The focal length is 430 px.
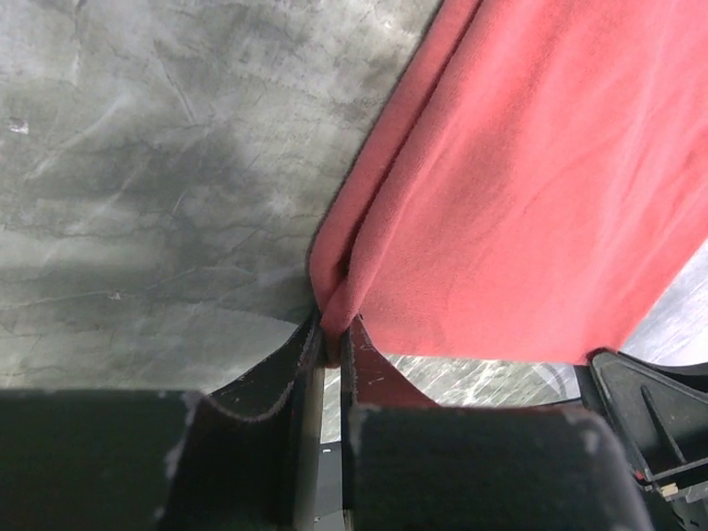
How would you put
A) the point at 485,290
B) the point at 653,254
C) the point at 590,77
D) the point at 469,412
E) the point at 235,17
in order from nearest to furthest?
the point at 469,412 → the point at 235,17 → the point at 590,77 → the point at 485,290 → the point at 653,254

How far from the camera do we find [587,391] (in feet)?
0.976

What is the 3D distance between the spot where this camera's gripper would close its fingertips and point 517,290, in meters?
0.091

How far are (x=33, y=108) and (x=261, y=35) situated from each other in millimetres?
44

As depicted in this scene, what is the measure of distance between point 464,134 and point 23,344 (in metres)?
0.129

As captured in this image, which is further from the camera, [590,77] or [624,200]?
[624,200]

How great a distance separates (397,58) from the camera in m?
0.107

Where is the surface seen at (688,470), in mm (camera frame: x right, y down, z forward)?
(204, 123, 260)

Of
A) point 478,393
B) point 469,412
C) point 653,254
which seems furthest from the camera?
point 478,393

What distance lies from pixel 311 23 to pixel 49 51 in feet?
0.161

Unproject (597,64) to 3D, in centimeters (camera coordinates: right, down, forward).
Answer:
(7.8, -6.4, 13.6)

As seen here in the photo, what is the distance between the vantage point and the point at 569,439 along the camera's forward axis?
1.25 inches

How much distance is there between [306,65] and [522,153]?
8.2 cm

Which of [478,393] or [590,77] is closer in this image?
[590,77]

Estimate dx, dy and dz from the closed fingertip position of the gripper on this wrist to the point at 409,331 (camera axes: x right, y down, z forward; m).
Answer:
(0.029, 0.008, 0.027)

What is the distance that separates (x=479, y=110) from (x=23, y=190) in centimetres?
11.3

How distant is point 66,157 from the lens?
0.084 meters

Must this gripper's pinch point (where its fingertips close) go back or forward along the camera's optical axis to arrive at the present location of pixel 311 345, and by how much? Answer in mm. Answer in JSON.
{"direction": "back", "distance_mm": 41}

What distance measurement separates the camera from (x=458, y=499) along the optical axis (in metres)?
0.029

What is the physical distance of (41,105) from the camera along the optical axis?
77mm

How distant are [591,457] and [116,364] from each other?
0.123m

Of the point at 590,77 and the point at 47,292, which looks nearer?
the point at 47,292

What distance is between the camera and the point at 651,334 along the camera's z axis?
43.9cm

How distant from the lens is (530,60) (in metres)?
0.123

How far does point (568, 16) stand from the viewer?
0.394 feet

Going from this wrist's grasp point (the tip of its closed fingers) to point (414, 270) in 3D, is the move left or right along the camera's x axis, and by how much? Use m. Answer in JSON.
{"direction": "right", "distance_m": 0.028}

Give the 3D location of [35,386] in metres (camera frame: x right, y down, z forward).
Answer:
(-0.083, 0.031, 0.112)
